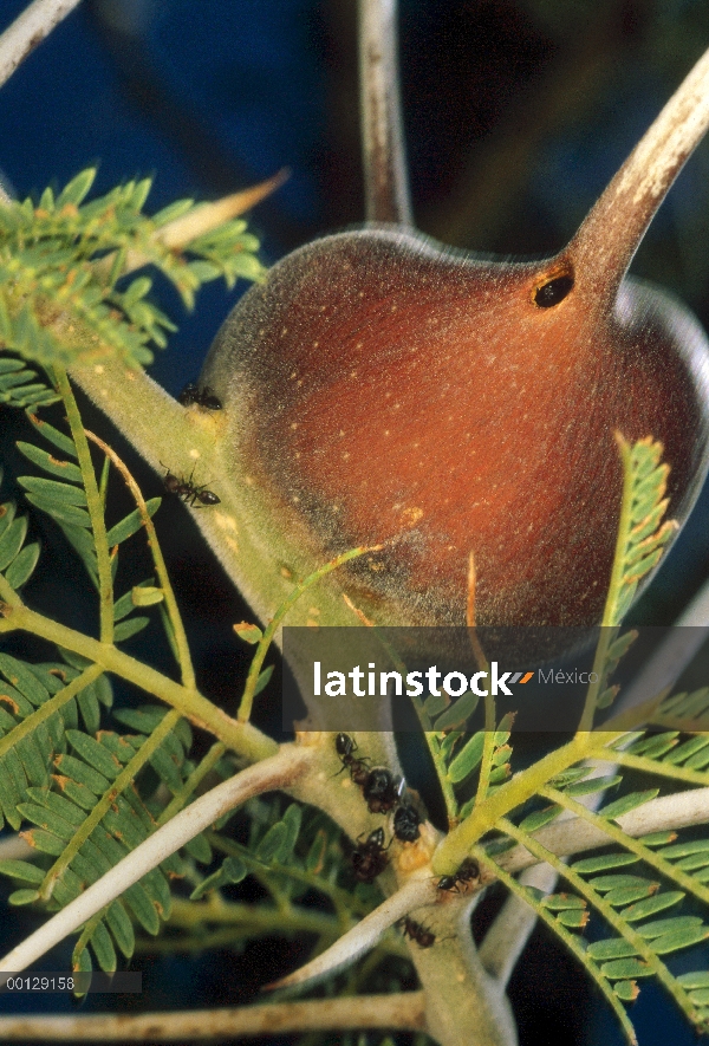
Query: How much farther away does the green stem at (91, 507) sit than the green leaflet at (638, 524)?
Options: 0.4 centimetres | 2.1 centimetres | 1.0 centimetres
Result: 2.1 centimetres
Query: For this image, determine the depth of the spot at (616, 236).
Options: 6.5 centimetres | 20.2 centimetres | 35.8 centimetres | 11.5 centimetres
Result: 11.5 centimetres
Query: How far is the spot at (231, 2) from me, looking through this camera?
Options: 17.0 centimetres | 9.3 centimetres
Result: 17.0 centimetres
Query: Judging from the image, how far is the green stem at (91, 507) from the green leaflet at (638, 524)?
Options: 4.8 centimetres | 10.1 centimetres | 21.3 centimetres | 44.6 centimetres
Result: 4.8 centimetres
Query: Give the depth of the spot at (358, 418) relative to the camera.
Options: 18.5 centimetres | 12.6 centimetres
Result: 12.6 centimetres
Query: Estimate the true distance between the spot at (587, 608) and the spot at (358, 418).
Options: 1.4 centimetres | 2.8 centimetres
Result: 2.8 centimetres
